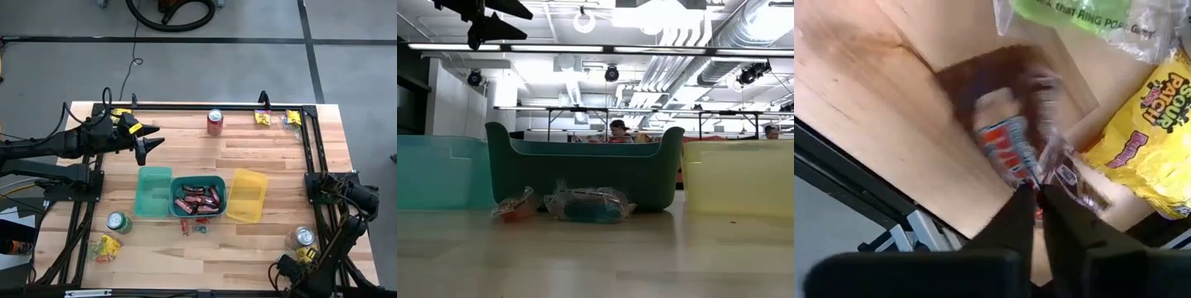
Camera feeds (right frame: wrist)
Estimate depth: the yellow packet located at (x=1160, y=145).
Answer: roughly 12 centimeters
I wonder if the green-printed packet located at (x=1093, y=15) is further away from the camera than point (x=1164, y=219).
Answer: no
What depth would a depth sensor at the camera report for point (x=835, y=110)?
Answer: roughly 11 centimeters
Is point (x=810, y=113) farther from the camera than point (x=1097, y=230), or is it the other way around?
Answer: point (x=810, y=113)
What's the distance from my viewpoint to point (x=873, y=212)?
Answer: roughly 13 centimeters
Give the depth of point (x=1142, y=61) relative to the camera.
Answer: roughly 11 centimeters
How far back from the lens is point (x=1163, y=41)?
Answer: roughly 10 centimeters
